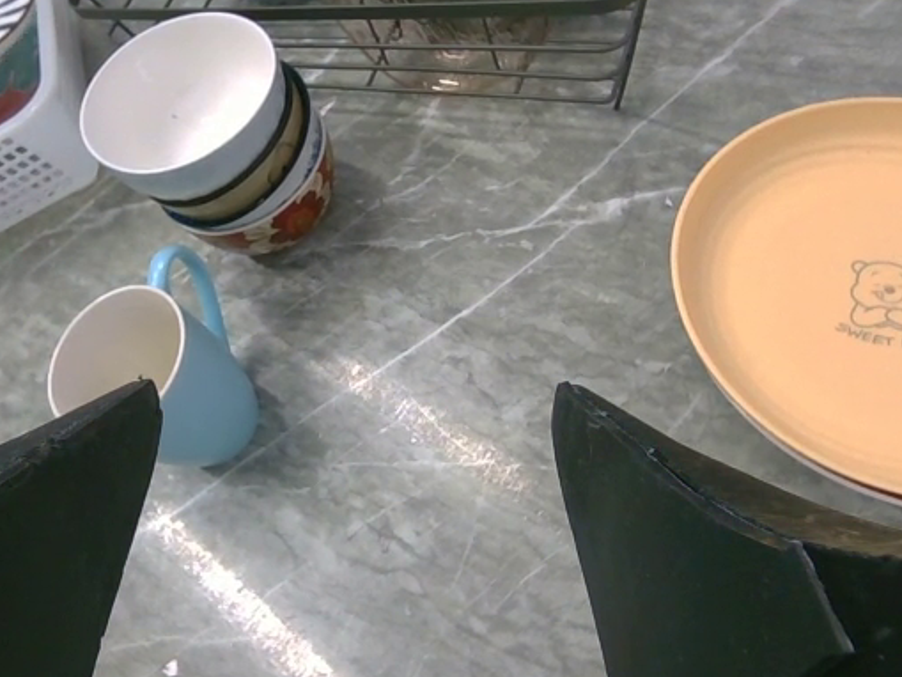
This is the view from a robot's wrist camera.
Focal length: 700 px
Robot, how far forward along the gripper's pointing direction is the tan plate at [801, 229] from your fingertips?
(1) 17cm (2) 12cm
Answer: 1
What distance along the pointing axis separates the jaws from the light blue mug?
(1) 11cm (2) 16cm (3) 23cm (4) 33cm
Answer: 2
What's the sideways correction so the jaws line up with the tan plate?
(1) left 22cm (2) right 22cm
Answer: 2
